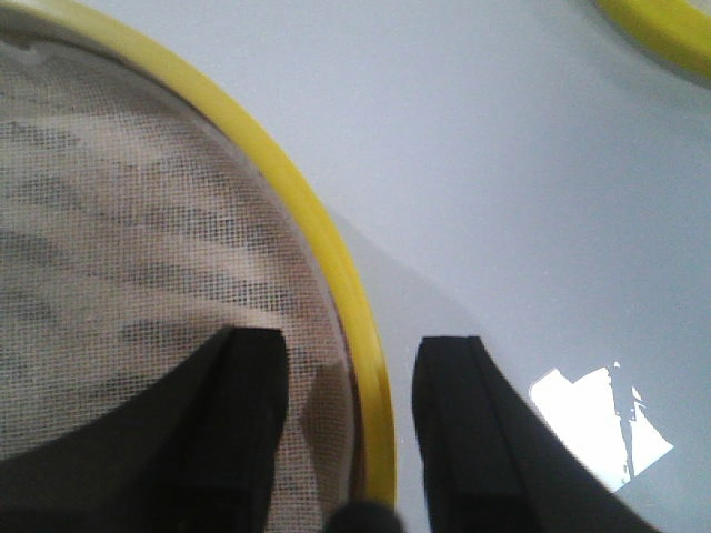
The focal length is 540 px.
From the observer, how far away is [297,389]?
184 millimetres

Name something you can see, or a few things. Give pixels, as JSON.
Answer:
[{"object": "whitish mesh liner", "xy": [123, 255]}]

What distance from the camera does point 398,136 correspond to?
251 mm

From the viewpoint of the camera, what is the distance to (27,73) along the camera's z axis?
179 mm

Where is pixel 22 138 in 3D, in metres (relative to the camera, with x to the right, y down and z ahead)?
(-0.114, -0.035, 0.187)

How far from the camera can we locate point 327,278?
16.5cm

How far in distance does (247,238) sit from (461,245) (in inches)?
3.97

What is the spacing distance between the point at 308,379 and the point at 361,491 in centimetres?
4.1

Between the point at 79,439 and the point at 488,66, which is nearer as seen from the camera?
the point at 79,439

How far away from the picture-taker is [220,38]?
10.26 inches

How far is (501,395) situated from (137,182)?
0.481ft

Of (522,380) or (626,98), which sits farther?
(626,98)

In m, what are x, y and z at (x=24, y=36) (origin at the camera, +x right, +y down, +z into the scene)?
(-0.102, -0.063, 0.169)

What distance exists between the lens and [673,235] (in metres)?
0.24

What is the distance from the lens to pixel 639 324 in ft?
0.77

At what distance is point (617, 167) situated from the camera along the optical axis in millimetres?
248

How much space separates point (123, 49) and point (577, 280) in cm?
19.7

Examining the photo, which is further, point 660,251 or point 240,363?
point 660,251
